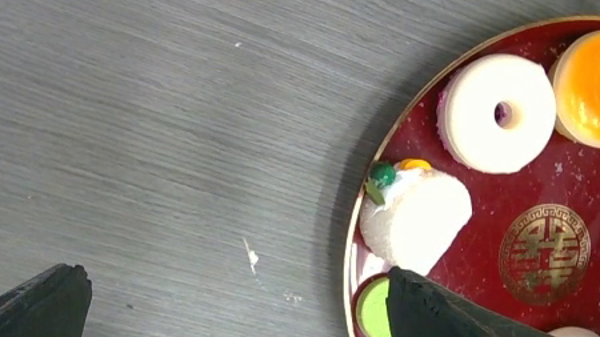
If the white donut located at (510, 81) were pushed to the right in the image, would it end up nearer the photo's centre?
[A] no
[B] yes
[A] no
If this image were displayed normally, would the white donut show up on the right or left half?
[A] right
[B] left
[A] right
